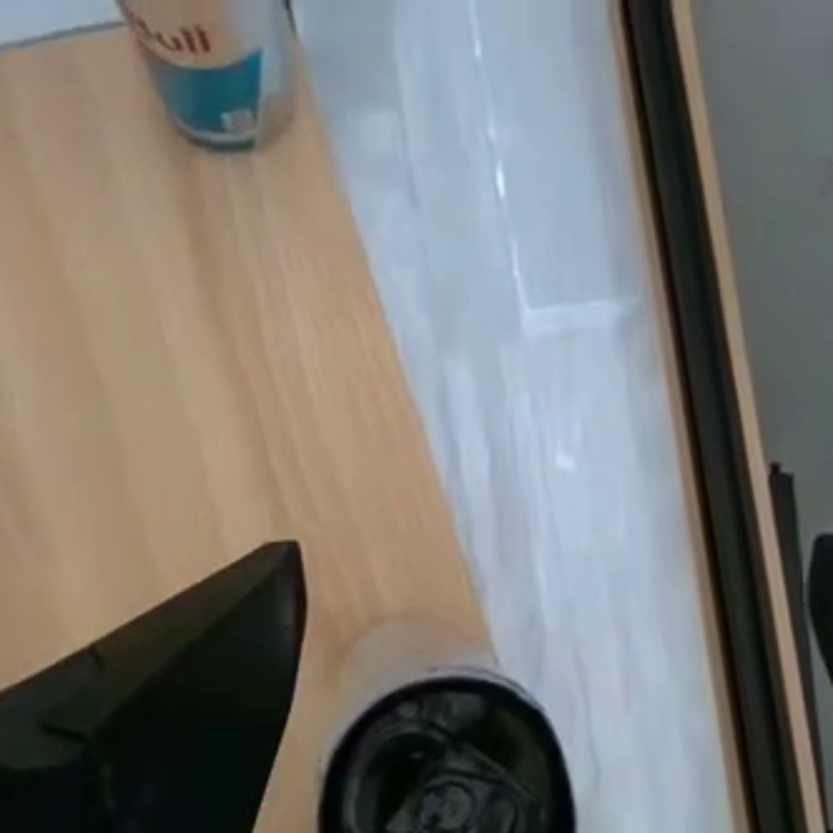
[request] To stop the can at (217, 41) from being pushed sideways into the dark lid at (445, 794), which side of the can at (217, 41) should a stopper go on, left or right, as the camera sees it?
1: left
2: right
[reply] 2
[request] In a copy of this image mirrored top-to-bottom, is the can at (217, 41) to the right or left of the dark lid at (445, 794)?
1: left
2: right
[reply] 1
